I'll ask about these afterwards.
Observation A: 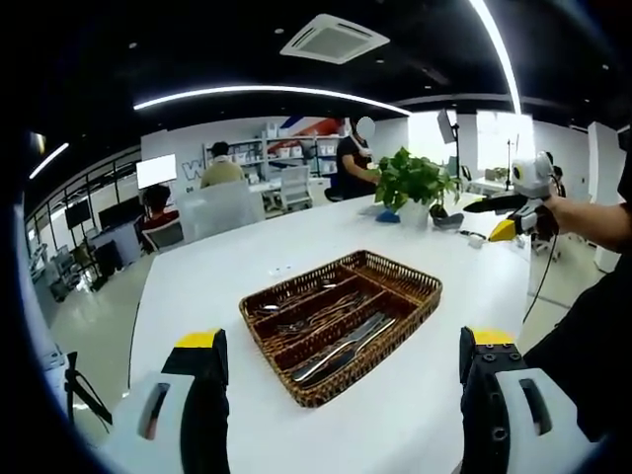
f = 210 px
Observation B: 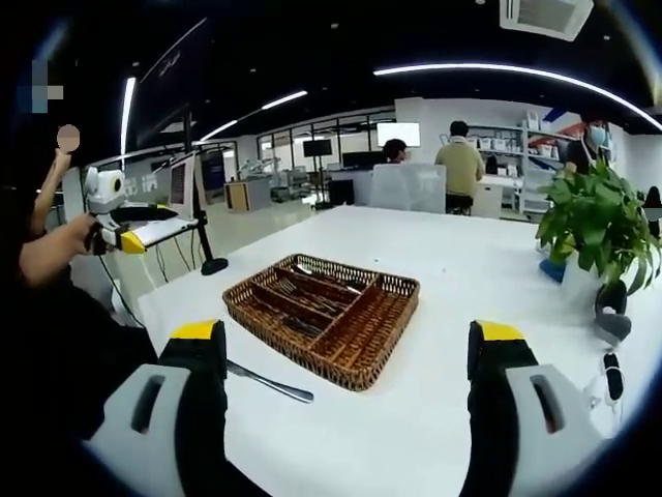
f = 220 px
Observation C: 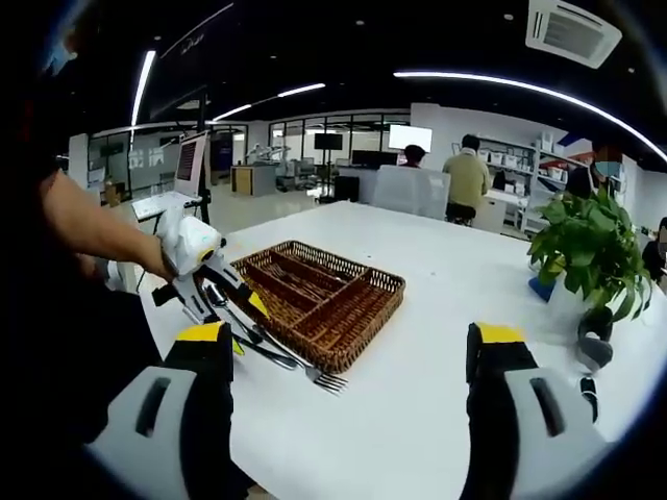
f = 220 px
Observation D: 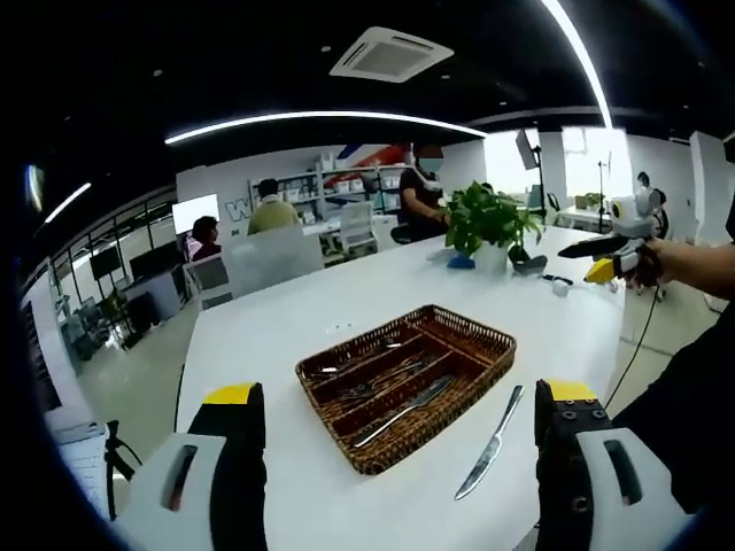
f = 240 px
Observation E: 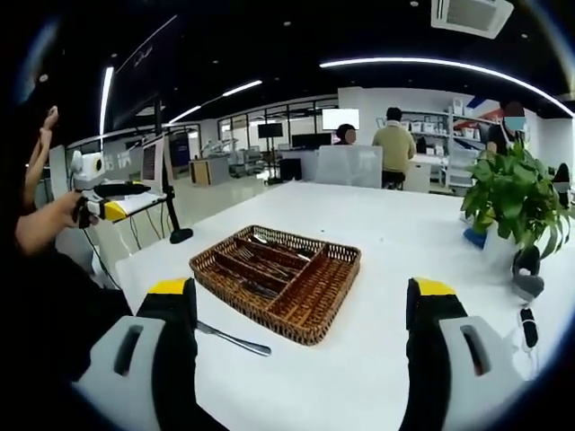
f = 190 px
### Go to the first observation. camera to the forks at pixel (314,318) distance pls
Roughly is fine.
0.4 metres

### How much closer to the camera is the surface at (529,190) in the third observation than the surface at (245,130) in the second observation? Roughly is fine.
1.9 metres

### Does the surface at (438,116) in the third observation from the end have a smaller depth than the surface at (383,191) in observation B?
No

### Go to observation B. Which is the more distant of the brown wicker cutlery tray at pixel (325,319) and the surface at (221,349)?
The brown wicker cutlery tray at pixel (325,319)

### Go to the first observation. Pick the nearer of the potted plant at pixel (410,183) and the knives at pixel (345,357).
The knives

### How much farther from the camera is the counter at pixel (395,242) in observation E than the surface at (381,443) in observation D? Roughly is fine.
0.2 metres

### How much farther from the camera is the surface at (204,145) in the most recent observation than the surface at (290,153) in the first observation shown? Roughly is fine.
0.8 metres

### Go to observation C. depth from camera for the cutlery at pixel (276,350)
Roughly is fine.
0.3 metres

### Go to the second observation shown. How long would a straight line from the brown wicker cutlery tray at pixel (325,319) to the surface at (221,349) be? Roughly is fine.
0.3 metres

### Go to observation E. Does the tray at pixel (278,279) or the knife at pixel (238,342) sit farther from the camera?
The tray

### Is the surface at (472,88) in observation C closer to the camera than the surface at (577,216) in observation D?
No

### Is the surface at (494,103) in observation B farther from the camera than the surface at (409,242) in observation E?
Yes

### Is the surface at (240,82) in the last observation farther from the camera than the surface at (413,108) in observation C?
No

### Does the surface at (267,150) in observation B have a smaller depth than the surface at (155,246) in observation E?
No

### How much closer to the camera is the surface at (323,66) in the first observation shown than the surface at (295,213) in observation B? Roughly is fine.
1.9 metres

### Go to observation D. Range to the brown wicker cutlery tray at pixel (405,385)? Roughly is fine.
0.4 metres

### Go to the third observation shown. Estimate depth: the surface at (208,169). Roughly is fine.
5.3 metres

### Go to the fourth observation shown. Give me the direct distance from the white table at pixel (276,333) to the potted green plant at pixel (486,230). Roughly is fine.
0.7 metres

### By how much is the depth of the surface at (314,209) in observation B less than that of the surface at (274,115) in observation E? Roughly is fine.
0.9 metres

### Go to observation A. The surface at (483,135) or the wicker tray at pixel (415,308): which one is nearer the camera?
The wicker tray at pixel (415,308)

